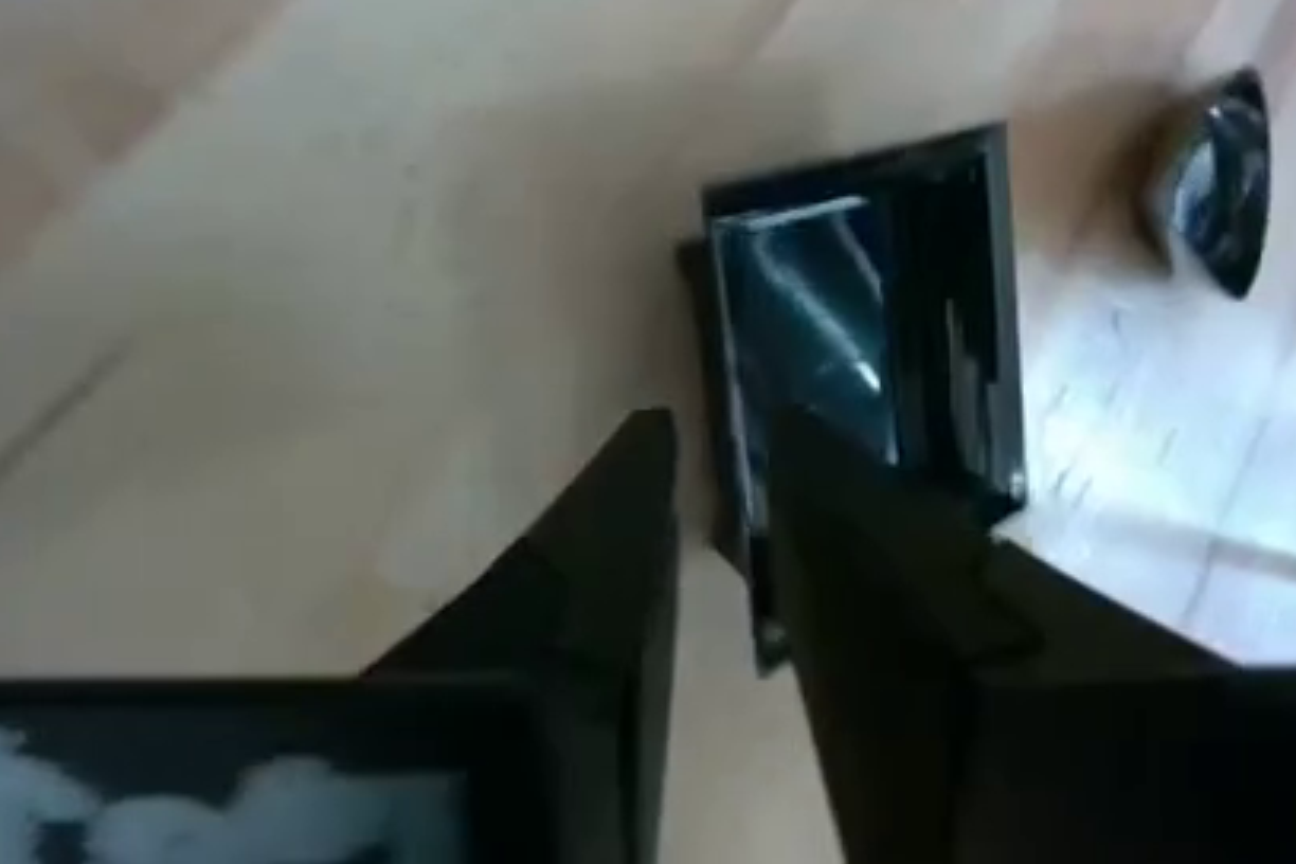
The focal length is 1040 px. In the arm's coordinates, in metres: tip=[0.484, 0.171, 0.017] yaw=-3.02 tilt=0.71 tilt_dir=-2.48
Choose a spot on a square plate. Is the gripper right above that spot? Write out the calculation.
Square plate: at (884, 344)
Where the gripper would land: (598, 440)
Offset right in the image ~ 0.044 m
Offset up in the image ~ 0.011 m
Image right, in the arm's axes = (cos(yaw), sin(yaw)) = (cos(-3.02), sin(-3.02)) = (-0.993, -0.121)
Image up, in the arm's axes = (-sin(yaw), cos(yaw)) = (0.121, -0.993)
Move = offset right * image right + offset up * image up = 0.044 * (-0.993, -0.121) + 0.011 * (0.121, -0.993) = (-0.042, -0.016) m
Target = tip + move = (0.484, 0.171) + (-0.042, -0.016) = (0.442, 0.155) m
Length of the move = sqrt((-0.042)**2 + (-0.016)**2) = 0.045 m
Lined up (within 0.02 m)? 0.045 >= 0.02, so no
